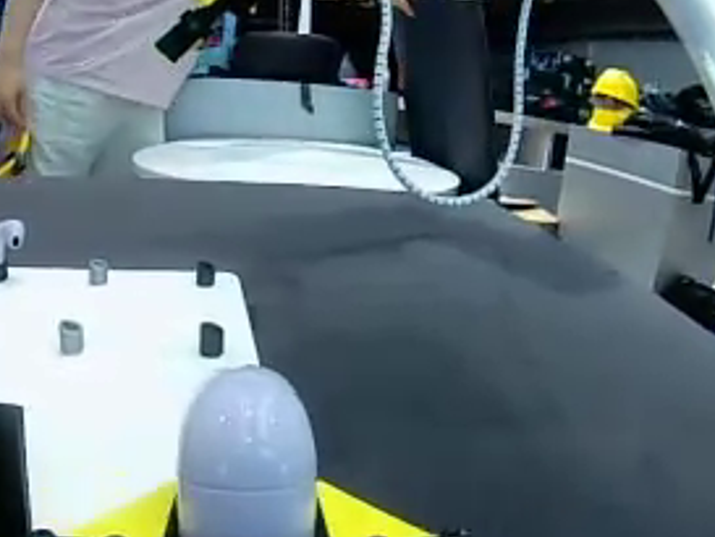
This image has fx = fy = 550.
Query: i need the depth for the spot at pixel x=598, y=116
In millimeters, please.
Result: That's 2060 mm.
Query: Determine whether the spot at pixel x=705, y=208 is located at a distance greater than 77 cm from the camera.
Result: yes
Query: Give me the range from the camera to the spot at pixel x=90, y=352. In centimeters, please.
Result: It's roughly 20 cm from the lens.
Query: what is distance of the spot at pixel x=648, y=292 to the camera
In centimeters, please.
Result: The spot at pixel x=648, y=292 sits about 42 cm away.
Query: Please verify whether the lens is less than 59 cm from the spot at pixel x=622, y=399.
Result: yes
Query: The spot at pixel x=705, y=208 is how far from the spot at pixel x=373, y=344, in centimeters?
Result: That's roughly 211 cm.
